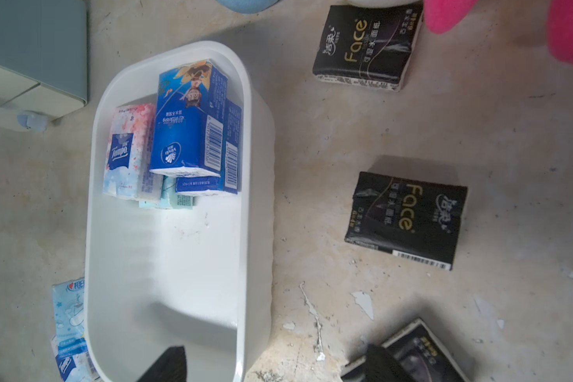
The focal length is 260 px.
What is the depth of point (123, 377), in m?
0.213
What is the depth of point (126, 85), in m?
0.218
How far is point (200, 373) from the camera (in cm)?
21.4
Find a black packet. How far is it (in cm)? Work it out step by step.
Pixel: (405, 219)
Opposite edges: (397, 255), (413, 180)
Size in the image = √((413 - 397)² + (255 - 180)²) = 77 px
Real size ≈ 4.3 cm
Depth = focal length · real size / size in the image = 260 · 4.3 / 77 = 14.5 cm
